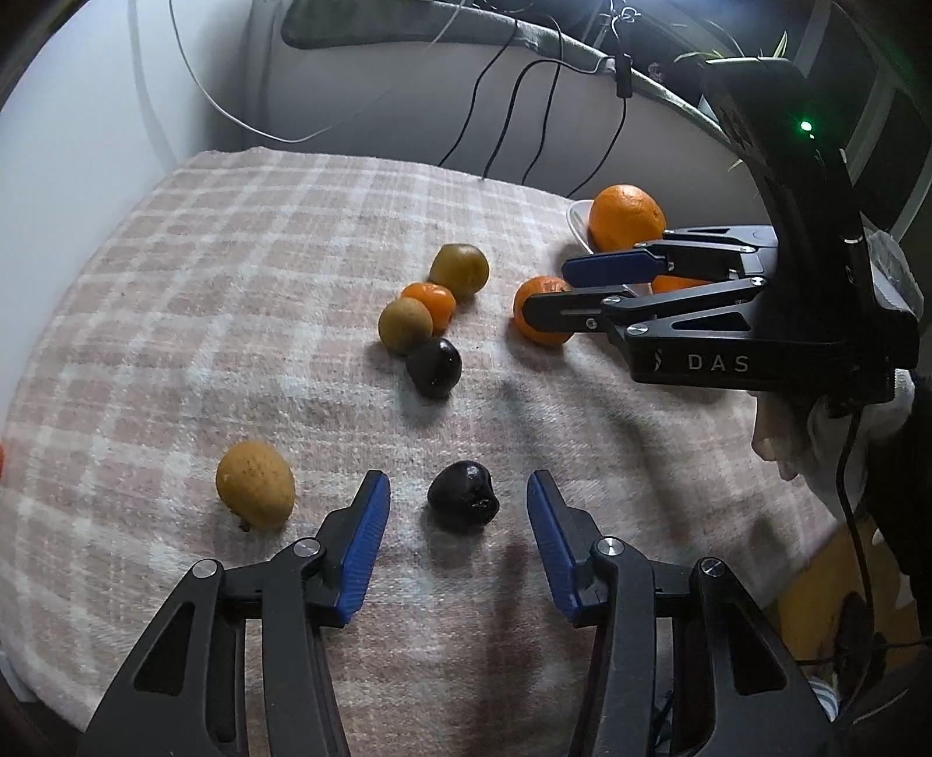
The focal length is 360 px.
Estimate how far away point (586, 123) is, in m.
0.377
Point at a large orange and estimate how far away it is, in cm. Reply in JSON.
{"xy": [626, 216], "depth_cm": 22.4}
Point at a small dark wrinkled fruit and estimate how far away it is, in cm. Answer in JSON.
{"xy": [461, 498], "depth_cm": 11.7}
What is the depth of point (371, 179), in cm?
26.4
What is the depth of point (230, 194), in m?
0.214
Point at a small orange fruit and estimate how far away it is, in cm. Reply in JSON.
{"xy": [438, 298], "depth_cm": 17.2}
